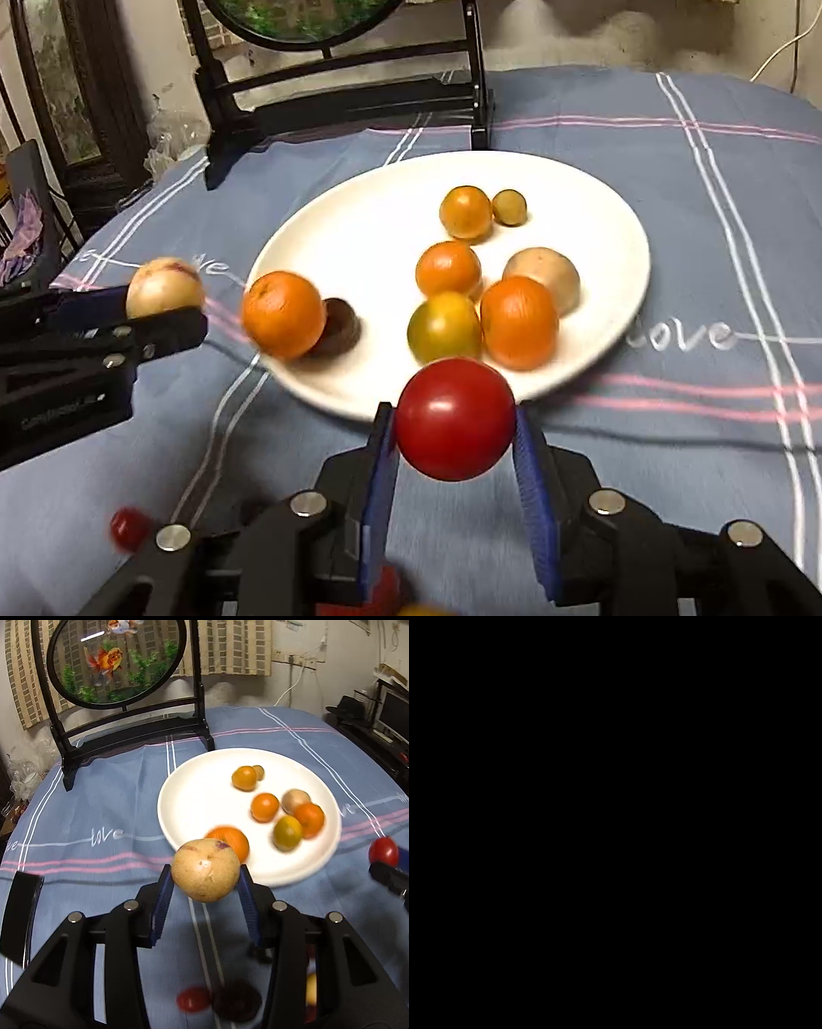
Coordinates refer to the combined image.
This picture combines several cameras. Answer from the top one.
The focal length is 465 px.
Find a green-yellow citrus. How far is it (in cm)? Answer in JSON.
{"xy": [444, 326], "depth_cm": 22.8}
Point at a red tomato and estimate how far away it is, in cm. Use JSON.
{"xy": [455, 417], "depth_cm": 10.6}
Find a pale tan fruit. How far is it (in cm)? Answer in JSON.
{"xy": [544, 268], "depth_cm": 25.3}
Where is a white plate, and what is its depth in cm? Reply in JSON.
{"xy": [585, 199], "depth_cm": 31.8}
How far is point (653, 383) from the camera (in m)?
0.222
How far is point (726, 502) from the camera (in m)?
0.167
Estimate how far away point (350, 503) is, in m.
0.076
